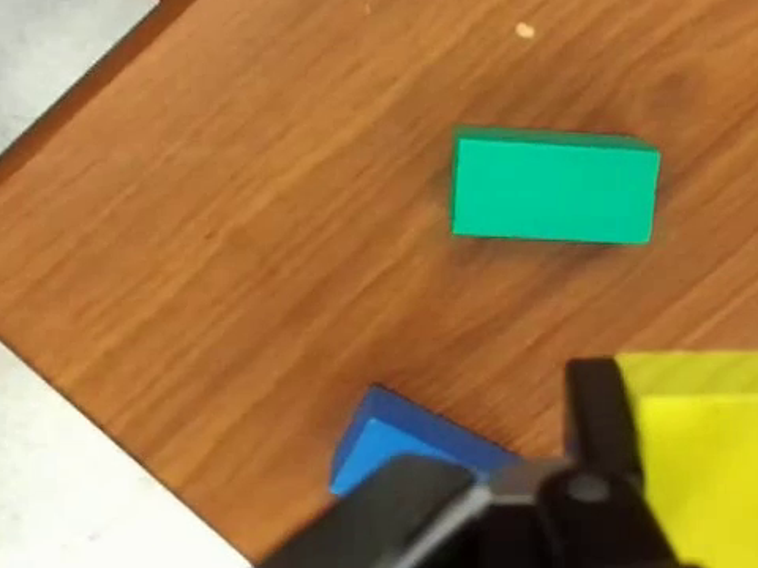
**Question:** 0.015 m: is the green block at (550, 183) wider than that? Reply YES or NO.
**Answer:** YES

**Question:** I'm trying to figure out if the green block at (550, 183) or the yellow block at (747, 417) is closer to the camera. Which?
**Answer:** yellow block

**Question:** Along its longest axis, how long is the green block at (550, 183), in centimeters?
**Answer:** 5.9

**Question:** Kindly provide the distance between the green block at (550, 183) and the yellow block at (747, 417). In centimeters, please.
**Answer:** 20.2

